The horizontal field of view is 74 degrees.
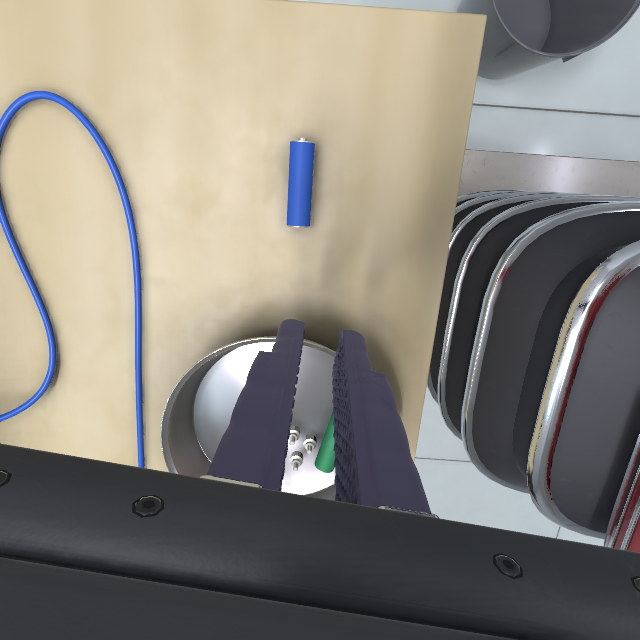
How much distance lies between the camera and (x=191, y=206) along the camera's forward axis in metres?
0.266

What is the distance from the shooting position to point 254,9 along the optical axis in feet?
0.764

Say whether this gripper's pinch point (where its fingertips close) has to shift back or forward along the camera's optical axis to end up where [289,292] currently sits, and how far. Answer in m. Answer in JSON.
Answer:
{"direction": "forward", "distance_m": 0.075}

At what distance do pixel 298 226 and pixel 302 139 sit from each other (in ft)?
0.160

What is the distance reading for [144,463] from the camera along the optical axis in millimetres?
328

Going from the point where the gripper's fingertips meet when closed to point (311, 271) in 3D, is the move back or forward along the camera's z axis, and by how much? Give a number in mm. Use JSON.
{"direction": "forward", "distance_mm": 70}

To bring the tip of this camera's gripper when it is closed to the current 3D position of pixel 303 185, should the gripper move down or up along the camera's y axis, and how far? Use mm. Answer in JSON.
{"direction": "up", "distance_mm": 92}

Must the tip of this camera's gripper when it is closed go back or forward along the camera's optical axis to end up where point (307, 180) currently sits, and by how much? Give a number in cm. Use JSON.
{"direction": "forward", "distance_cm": 4.1}

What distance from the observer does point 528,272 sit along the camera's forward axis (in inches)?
16.78

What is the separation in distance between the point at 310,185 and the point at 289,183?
0.012 m

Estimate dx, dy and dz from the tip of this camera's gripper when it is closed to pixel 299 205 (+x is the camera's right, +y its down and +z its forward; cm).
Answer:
(-1.2, -8.1, 4.4)

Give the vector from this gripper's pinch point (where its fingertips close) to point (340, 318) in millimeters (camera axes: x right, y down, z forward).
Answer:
(14, -15, 80)

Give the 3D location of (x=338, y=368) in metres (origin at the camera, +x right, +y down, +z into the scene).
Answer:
(0.008, 0.021, 0.187)

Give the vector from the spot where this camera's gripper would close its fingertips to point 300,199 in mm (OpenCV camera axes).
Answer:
(-11, -84, 43)

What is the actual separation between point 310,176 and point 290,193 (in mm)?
15

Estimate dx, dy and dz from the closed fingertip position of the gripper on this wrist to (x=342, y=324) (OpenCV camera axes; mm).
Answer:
(16, -11, 81)

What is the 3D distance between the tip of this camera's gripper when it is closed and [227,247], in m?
0.107

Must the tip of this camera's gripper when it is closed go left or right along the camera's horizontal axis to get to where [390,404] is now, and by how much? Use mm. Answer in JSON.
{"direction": "right", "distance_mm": 23}

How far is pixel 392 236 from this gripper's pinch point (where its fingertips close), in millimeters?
102

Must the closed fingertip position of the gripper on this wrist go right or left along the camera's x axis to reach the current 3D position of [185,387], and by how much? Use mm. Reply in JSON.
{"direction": "left", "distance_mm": 85}
